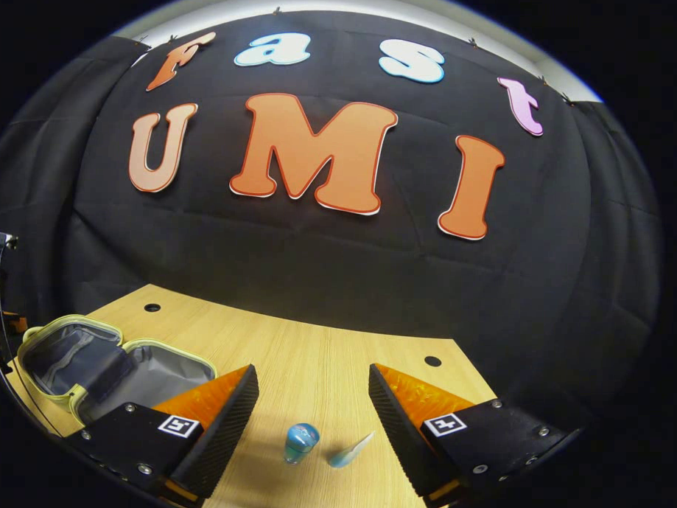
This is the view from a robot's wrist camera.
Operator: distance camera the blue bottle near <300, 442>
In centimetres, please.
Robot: ~17.5 cm.
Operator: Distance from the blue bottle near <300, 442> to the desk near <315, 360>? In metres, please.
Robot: ~0.337 m.
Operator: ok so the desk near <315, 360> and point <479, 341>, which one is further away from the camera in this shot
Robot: Point <479, 341>.
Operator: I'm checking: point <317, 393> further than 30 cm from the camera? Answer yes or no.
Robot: Yes.
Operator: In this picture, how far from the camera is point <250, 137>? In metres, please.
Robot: ~0.470 m.
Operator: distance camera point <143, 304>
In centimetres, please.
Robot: ~52.6 cm.
